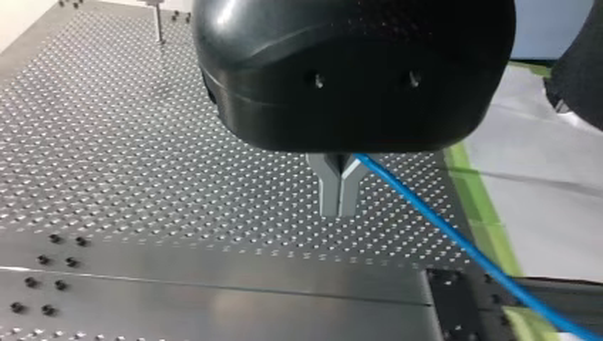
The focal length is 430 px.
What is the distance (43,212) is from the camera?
1.748 feet

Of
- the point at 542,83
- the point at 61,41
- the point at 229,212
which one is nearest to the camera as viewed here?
the point at 229,212

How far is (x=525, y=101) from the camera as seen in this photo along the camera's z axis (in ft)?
3.089

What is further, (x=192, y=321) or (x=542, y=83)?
(x=542, y=83)

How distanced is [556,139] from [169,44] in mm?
787

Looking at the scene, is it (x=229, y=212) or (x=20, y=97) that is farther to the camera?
(x=20, y=97)

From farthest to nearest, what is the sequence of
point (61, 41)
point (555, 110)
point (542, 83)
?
point (542, 83) → point (555, 110) → point (61, 41)

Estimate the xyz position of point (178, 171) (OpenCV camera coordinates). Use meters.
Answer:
(-0.183, -0.018, 0.617)

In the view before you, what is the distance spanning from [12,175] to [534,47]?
1.139m

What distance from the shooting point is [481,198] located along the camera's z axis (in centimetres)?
66.6

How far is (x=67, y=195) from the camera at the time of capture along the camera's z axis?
21.94 inches

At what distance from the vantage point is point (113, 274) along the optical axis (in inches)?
19.00

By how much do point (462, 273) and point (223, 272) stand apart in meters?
0.300

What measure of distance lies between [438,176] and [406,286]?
23.1 cm

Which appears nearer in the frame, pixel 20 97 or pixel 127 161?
pixel 127 161

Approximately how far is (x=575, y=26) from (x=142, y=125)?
1109 millimetres

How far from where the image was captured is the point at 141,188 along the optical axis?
0.585 metres

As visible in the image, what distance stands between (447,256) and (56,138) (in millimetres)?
576

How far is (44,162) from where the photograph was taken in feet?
1.948

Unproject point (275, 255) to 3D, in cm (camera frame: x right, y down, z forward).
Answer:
(-3.9, 8.8, 53.4)

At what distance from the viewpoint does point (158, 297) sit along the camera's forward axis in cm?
47.0

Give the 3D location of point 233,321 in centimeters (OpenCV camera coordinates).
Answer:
(-7.7, 14.7, 46.2)

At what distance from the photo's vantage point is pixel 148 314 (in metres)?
0.455
